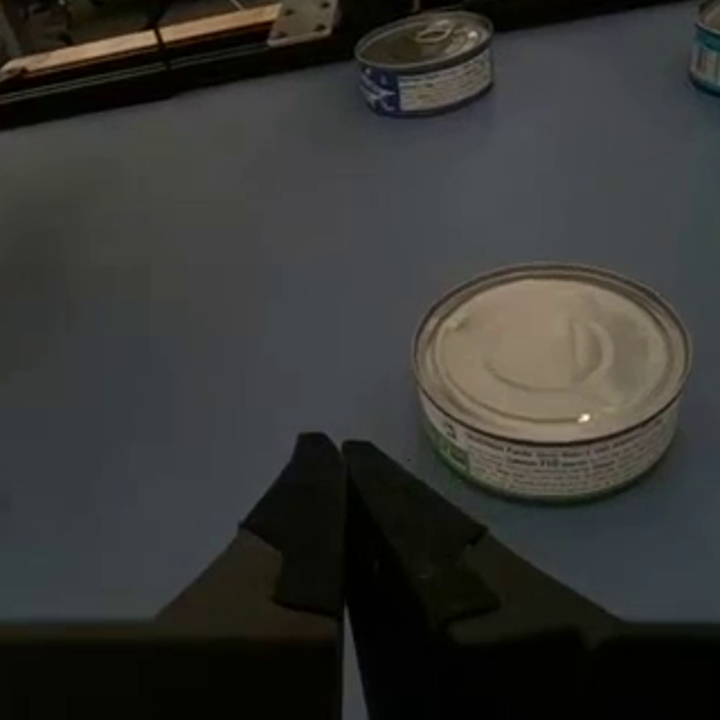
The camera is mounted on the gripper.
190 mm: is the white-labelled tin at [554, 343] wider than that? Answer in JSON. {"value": false}
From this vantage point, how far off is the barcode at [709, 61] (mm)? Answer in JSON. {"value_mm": 383}
